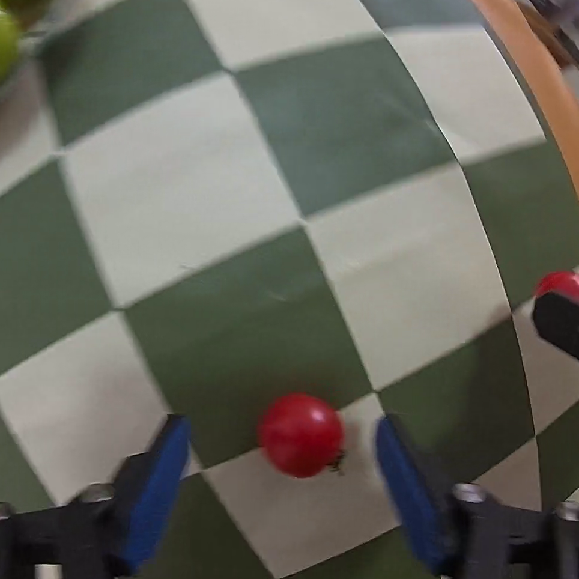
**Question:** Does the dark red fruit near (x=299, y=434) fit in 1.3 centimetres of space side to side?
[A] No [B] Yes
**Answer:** [A]

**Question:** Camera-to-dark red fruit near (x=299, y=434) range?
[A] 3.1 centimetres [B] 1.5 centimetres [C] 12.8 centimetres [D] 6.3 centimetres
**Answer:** [C]

